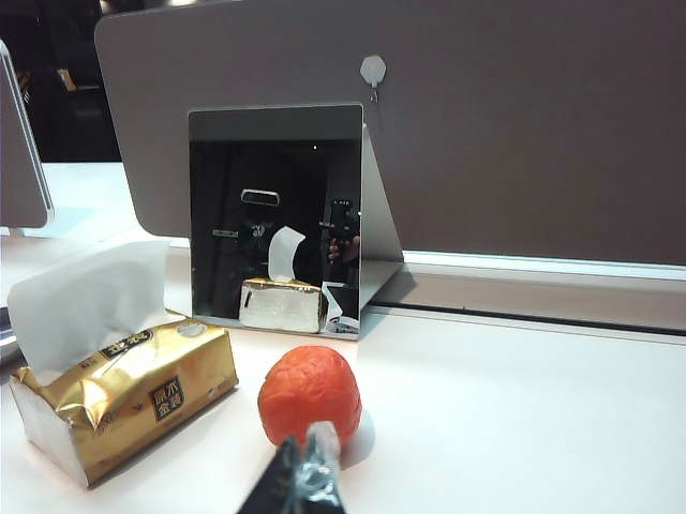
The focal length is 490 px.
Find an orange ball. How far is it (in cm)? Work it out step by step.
Position in the image: (311, 386)
Opposite edges: (258, 395), (359, 395)
Apparent span = 359 - 258 = 101 px
Physical span ≈ 6.8 cm
Depth = focal length * physical span / apparent span = 490 * 6.8 / 101 = 33.0 cm
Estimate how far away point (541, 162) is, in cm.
56.7
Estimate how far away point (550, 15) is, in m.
0.505
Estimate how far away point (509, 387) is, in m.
0.406
